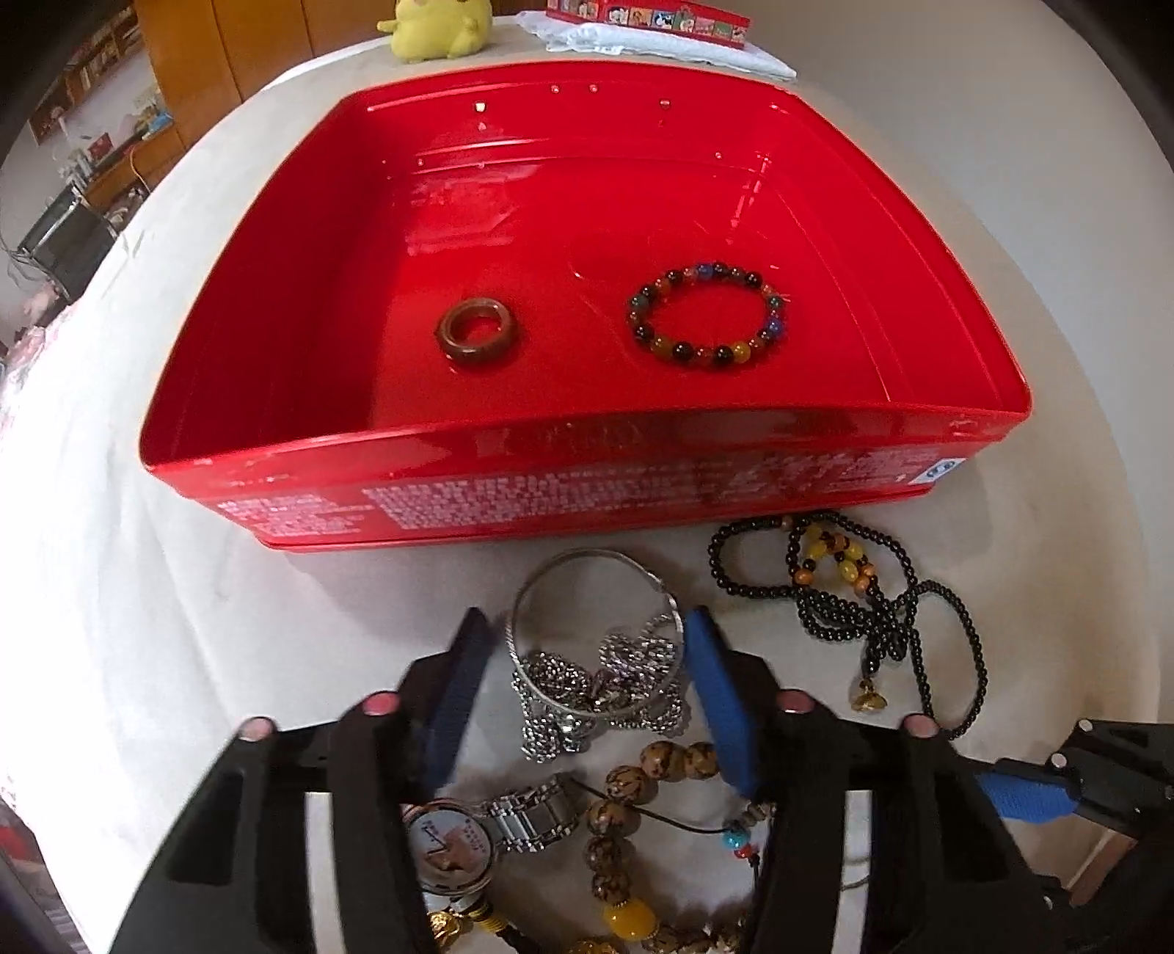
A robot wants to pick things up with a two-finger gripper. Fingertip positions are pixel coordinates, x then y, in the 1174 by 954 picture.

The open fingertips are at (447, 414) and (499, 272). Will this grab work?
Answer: Yes

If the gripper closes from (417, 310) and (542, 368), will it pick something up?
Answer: Yes

